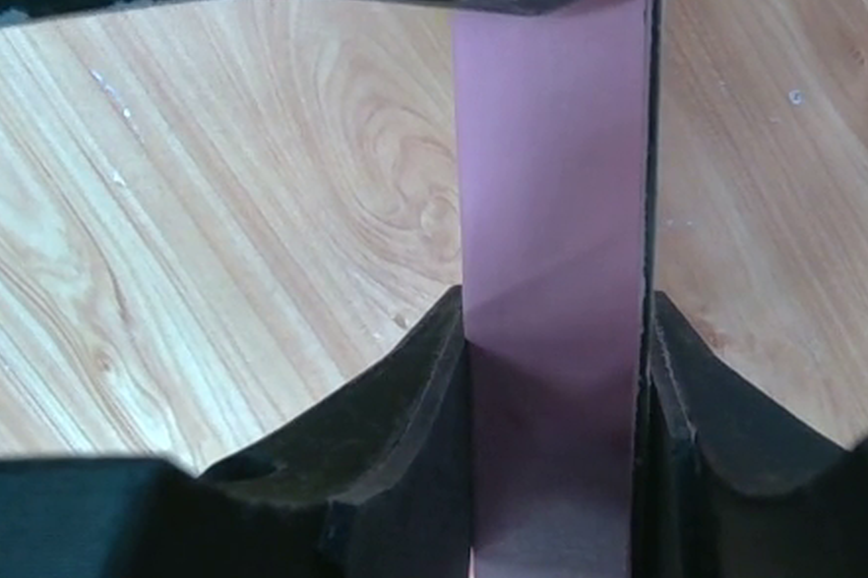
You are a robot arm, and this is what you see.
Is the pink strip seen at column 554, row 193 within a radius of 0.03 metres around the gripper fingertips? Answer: no
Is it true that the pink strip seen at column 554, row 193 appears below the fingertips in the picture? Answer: no
